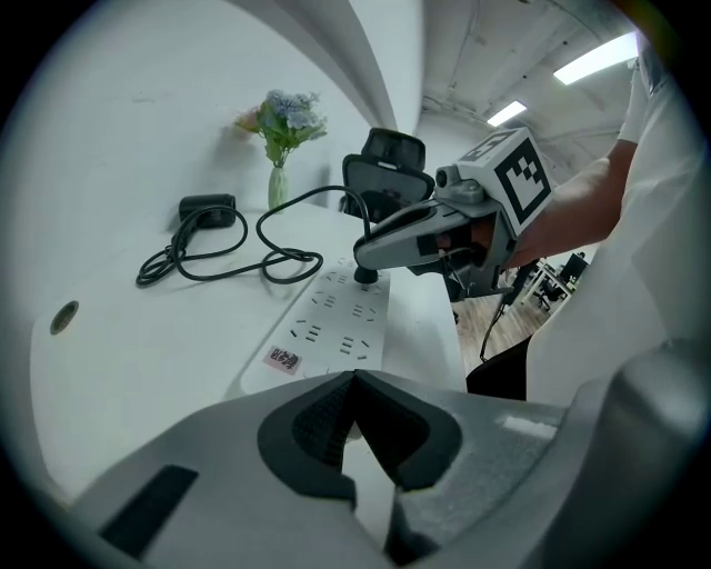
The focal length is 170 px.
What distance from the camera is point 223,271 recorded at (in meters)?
0.213

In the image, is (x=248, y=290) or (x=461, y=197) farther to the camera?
(x=248, y=290)

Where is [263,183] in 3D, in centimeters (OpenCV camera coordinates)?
(-32.4, -35.1, 49.2)

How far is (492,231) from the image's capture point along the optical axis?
0.386 feet

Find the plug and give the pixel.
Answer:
[364,273]

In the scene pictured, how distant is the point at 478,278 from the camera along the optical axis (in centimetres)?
16.7

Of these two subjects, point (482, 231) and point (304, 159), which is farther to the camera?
point (304, 159)

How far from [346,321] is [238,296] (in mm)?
144

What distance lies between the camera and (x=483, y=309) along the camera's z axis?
1845 mm

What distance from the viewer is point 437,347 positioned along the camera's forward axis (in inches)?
7.66

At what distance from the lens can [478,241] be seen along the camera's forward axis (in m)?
0.137

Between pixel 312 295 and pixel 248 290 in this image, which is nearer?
pixel 312 295

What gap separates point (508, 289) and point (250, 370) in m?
0.278

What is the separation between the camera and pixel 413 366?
0.549ft

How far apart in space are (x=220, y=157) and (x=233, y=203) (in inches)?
6.48

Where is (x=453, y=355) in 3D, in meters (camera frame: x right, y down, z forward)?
(0.125, 0.091, 0.188)

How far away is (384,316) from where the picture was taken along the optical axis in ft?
0.560

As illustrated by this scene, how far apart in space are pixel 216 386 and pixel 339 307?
0.135m
